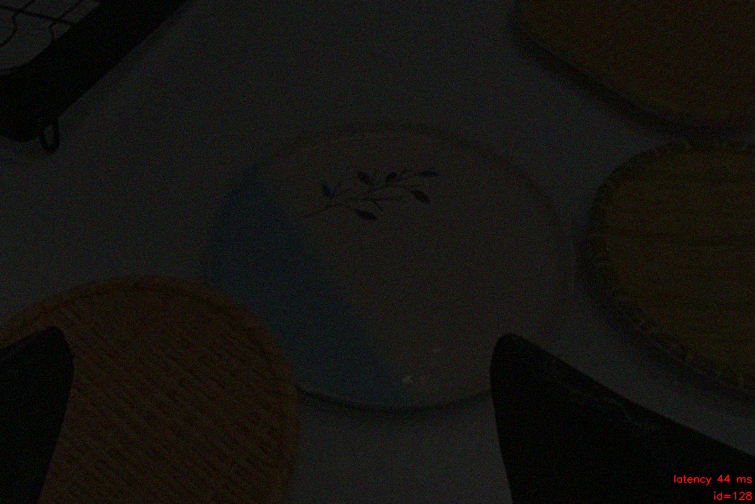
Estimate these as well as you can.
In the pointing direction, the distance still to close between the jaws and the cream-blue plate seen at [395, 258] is 8 in.
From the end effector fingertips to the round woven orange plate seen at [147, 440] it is 9 in.
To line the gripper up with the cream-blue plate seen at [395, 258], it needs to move 2 in to the right.
